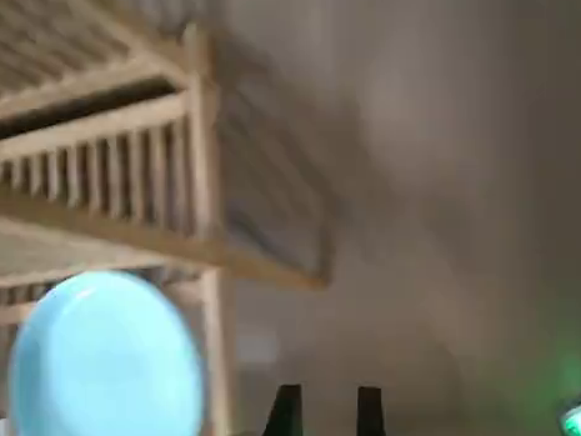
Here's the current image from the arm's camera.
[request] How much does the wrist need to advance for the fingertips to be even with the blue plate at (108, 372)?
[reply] 22.2 cm.
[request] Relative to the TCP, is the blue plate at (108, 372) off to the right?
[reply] nope
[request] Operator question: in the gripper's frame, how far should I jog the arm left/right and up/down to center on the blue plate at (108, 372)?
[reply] Left by 19.3 cm; down by 7.8 cm.
